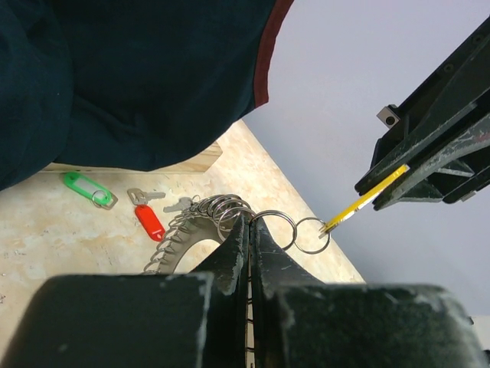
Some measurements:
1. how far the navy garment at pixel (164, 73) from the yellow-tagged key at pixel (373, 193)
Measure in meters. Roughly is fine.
I get 0.21 meters.
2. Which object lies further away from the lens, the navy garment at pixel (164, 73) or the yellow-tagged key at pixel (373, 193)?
Farther: the navy garment
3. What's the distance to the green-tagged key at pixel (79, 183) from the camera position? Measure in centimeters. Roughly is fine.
That's 30 centimeters.
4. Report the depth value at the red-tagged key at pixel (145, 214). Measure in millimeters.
The depth is 337 millimeters.
